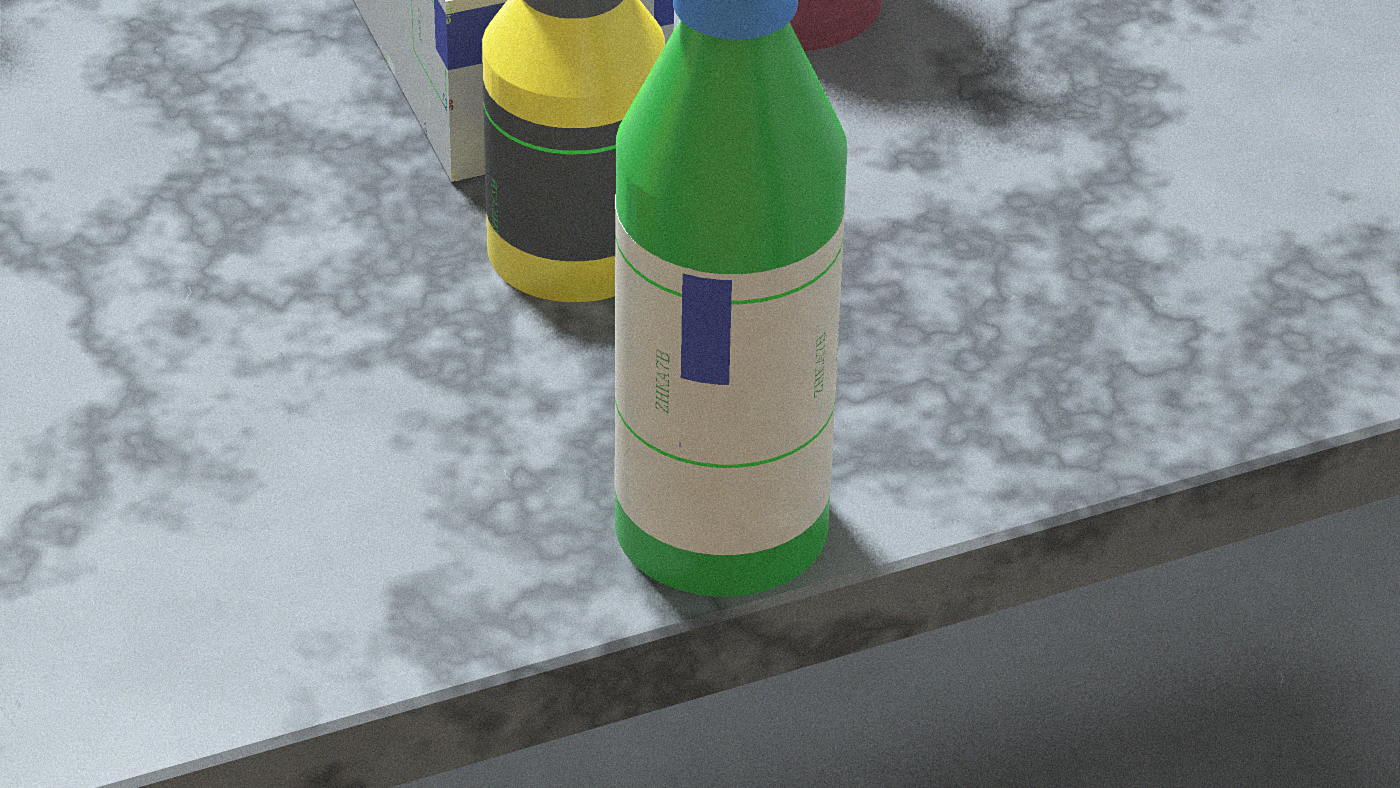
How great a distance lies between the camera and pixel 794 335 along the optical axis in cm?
98.9

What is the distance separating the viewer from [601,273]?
1126 millimetres

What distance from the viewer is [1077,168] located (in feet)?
3.880

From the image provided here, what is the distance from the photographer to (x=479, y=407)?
3.596 feet

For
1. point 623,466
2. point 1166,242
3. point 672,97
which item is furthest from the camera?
point 1166,242

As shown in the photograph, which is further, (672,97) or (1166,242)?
(1166,242)

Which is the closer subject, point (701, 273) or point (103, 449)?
point (701, 273)

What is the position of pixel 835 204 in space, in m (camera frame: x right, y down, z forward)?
(0.033, -0.047, 0.976)

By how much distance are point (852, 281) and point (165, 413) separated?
201 mm

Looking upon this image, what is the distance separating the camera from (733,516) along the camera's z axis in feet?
3.352

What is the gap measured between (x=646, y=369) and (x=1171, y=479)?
164 mm

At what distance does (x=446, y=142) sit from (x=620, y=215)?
0.637ft

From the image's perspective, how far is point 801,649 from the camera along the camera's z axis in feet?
3.463

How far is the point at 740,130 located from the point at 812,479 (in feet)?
0.384

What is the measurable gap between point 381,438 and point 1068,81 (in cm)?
26.2

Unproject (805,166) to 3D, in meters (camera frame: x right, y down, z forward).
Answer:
(0.026, -0.055, 0.961)

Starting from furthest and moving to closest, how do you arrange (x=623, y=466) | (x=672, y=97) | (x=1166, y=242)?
1. (x=1166, y=242)
2. (x=623, y=466)
3. (x=672, y=97)

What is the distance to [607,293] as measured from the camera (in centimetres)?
113.2

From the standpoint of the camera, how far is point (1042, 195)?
1.173 meters

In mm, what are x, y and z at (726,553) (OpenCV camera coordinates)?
(7, 41, 1030)

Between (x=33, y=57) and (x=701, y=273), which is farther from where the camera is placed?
(x=33, y=57)

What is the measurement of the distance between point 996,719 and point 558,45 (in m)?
1.172

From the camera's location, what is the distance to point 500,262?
1.136 m
